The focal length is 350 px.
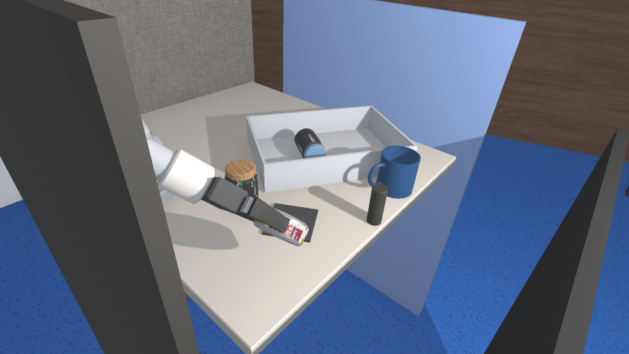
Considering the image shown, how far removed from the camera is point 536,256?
6.509 ft

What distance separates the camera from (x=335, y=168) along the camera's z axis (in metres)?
0.809

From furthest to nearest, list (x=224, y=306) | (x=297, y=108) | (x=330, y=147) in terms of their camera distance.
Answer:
(x=297, y=108), (x=330, y=147), (x=224, y=306)

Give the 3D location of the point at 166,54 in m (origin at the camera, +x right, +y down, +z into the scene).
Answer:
(-0.468, -0.389, 1.086)

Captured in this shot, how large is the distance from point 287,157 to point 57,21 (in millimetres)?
728

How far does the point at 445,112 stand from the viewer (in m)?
1.143

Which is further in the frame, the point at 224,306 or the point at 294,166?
the point at 294,166

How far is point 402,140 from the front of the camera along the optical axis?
902 mm

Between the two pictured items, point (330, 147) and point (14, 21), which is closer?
point (14, 21)

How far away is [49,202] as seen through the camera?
564mm

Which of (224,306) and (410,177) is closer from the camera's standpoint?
(224,306)

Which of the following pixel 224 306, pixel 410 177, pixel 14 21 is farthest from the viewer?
pixel 410 177

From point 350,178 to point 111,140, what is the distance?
0.664 m

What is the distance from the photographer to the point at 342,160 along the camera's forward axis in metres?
0.802

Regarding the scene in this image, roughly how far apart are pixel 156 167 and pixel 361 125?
29.09 inches

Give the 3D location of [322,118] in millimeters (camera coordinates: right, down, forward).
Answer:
(22, -173, 1016)

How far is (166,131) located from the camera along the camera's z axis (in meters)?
1.006

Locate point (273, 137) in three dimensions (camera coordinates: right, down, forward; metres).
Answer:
(-0.120, -0.116, 1.001)

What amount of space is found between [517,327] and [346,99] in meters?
0.970

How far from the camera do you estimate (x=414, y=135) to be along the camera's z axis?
4.104 ft

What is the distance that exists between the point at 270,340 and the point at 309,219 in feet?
0.839

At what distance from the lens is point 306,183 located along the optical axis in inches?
31.78

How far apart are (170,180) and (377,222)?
0.418m
